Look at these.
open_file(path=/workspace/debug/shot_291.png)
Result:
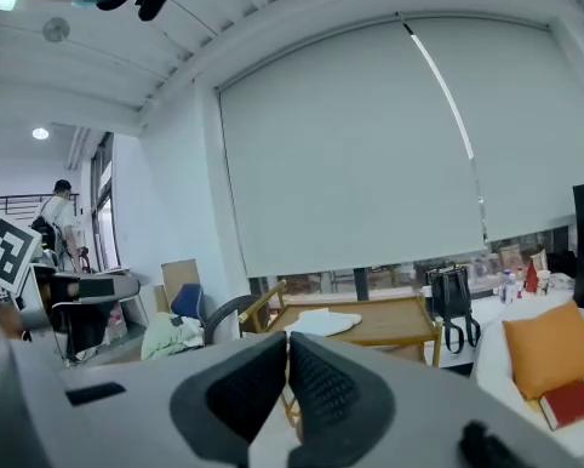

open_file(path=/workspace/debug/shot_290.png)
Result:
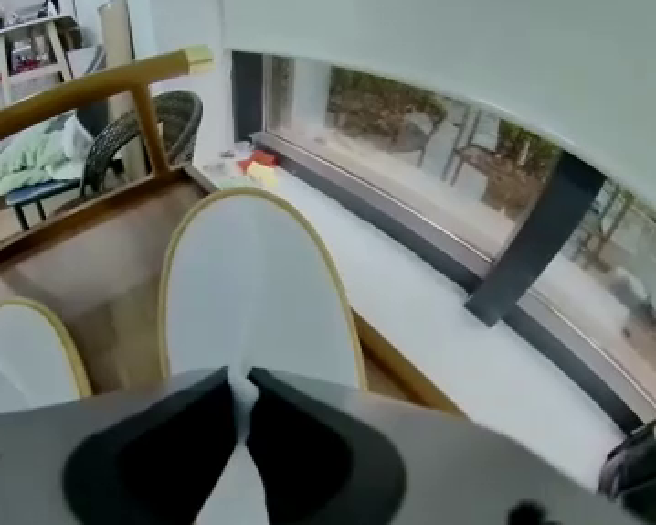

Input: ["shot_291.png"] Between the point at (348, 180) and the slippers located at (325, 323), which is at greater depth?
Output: The point at (348, 180).
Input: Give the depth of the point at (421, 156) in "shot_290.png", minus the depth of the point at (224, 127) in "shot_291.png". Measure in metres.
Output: -0.74 m.
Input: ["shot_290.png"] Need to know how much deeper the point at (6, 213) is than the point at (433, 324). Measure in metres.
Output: 0.28 m.
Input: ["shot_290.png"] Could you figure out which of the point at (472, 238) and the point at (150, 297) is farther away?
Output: The point at (472, 238).
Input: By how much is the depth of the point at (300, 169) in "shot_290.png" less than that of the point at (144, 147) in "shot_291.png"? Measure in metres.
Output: 0.97 m.
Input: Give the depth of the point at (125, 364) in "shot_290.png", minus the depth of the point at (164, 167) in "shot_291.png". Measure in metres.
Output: -1.48 m.
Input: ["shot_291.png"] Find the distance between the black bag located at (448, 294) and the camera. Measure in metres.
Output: 0.83 m.
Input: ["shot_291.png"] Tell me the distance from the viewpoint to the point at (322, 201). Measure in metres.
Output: 1.23 m.
